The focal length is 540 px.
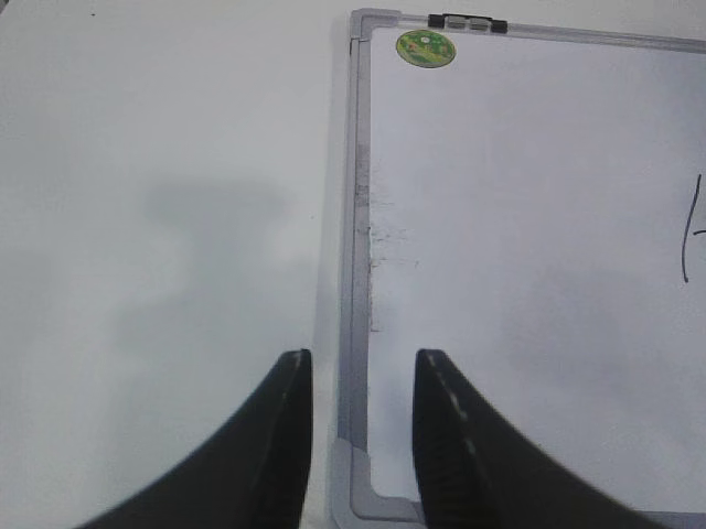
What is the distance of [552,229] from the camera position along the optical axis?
15.35 inches

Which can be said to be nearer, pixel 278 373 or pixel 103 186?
pixel 278 373

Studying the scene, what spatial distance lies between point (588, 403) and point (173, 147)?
33.6 centimetres

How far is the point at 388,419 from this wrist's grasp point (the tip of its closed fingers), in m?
0.195

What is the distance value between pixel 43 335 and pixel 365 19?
14.93 inches

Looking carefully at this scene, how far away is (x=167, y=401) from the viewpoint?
30.7 cm

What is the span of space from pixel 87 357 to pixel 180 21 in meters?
0.329

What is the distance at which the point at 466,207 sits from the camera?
1.296 ft

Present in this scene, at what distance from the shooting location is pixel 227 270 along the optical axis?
35.8 centimetres

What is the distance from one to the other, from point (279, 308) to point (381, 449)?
0.350ft

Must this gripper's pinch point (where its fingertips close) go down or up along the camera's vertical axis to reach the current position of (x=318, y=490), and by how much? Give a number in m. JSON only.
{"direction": "down", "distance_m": 0.093}

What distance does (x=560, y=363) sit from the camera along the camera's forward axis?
1.090 ft

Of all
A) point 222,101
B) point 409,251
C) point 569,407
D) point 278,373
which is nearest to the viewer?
point 278,373

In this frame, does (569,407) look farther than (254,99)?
No

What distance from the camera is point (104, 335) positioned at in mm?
327

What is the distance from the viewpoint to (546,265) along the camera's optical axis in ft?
1.222

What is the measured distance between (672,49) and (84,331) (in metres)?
0.563

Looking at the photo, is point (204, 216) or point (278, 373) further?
point (204, 216)

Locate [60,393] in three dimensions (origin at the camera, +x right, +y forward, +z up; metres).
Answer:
(-0.163, 0.305, -0.082)

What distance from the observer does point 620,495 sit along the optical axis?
29.3 centimetres

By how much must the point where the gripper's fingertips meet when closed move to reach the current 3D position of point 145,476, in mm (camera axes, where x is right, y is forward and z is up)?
(-111, 164, -84)

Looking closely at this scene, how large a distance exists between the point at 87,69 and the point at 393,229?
0.965 feet

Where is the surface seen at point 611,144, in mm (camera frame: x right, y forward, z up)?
(210, 444, 83)

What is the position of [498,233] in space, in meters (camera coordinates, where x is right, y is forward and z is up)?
(0.102, 0.384, 0.009)

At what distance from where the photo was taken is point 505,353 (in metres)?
0.333

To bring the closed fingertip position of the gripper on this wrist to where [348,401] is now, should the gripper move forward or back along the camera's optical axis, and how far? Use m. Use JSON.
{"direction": "forward", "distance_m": 0.189}

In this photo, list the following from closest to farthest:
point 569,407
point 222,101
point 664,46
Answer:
point 569,407
point 222,101
point 664,46
